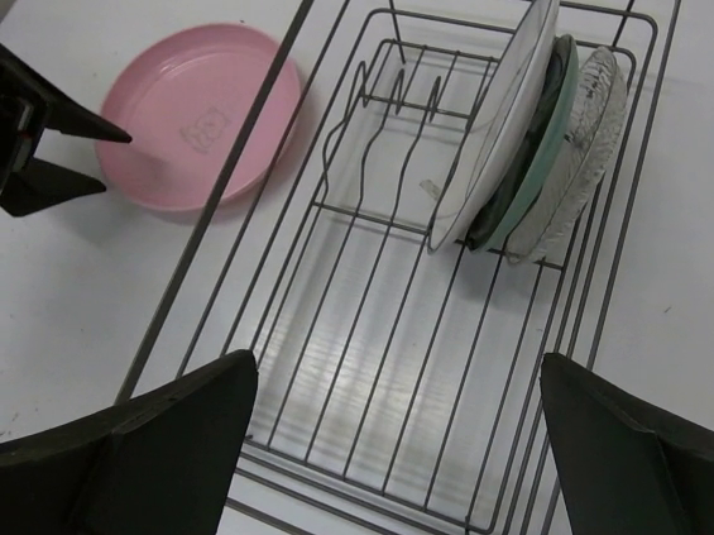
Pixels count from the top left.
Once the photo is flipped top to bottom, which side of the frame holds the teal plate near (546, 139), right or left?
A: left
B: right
B: right
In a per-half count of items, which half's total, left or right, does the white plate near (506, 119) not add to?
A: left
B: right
A: left
